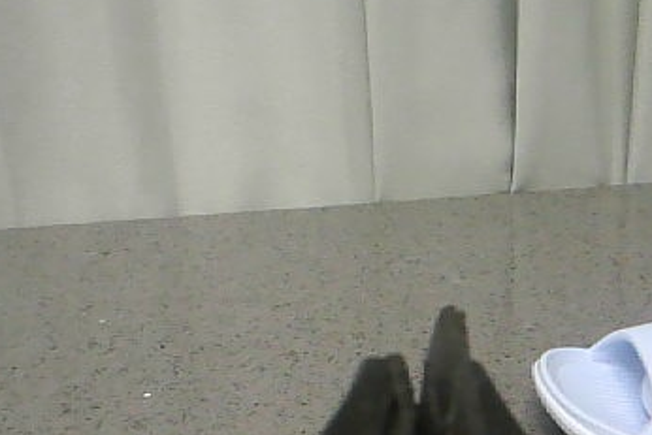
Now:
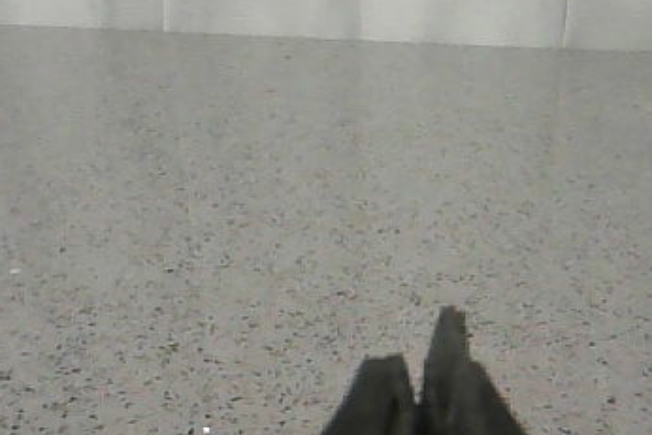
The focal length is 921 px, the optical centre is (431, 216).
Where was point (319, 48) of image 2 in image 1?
[137, 229]
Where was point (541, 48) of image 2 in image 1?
[356, 202]
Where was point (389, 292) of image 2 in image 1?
out of view
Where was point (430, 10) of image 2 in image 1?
[245, 178]
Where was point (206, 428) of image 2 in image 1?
out of view
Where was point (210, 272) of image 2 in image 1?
out of view
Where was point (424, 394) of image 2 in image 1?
on the gripper
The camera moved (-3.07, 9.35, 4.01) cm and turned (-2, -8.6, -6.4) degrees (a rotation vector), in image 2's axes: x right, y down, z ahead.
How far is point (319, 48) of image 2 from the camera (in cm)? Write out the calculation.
Match in image 1: (137, 229)
Lens distortion: small
Without the rotation = (137, 229) rotated by (2, 8.6, 6.4) degrees = (285, 173)
Shift in y = 173 - 48 = 125 px
Pixels from centre = 173 - 216 = -43 px
Depth = (focal length × move down - pixels from centre × move ahead) / shift = (921 × 9.35 - (-43) × 4.01) / 125 = (8611.35 - (-172.43)) / 125 = 8783.78 / 125 = 70.3 cm
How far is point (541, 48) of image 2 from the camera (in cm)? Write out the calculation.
Match in image 1: (356, 202)
Lens distortion: small
Without the rotation = (356, 202) rotated by (2, 8.6, 6.4) degrees = (498, 169)
Shift in y = 169 - 48 = 121 px
Pixels from centre = 169 - 216 = -47 px
Depth = (focal length × move down - pixels from centre × move ahead) / shift = (921 × 9.35 - (-47) × 4.01) / 121 = (8611.35 - (-188.47)) / 121 = 8799.82 / 121 = 72.7 cm
